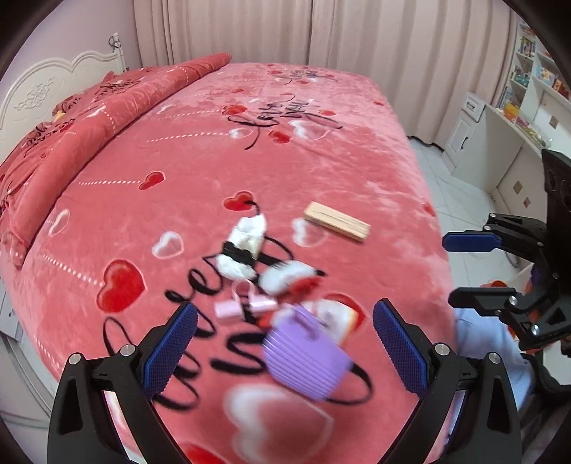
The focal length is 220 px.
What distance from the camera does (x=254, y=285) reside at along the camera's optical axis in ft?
0.830

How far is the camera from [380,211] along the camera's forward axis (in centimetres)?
33.2

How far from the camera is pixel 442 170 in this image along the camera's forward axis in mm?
1361

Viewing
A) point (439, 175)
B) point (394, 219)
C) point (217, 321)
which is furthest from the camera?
point (439, 175)

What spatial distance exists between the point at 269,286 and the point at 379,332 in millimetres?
144

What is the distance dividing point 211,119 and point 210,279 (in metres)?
0.504

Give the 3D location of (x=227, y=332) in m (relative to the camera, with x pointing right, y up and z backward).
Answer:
(-0.062, -0.097, -0.227)

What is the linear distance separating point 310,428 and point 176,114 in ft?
2.804

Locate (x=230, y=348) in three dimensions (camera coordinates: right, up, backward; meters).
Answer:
(-0.058, -0.112, -0.217)

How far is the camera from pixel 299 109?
56.6 cm

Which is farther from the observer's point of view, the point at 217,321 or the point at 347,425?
the point at 217,321

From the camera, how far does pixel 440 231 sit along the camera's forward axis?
1.131 feet

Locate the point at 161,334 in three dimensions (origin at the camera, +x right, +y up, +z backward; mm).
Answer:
(-53, -39, -79)

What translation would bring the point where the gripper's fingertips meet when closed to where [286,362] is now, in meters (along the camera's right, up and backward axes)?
(0.002, -0.062, -0.033)

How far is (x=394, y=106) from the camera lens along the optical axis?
1.397 m

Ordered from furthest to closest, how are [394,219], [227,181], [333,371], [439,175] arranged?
[439,175]
[227,181]
[394,219]
[333,371]

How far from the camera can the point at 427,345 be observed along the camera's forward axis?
0.226 ft

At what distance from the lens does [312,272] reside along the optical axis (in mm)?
245

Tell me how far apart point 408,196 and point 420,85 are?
1656mm

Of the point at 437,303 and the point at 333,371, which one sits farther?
the point at 437,303

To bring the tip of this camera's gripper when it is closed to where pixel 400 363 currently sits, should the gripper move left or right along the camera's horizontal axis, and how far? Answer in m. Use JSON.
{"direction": "right", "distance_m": 0.051}

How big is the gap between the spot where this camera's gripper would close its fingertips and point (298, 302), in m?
0.116

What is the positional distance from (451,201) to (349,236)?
1.402m

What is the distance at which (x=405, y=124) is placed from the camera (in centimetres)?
149.2

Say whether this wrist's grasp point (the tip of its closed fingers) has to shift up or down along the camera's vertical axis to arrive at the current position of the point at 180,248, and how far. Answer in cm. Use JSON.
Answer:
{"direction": "up", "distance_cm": 3.1}

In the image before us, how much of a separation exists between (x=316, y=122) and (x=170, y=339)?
584 mm

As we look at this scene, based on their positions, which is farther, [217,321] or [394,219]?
[394,219]
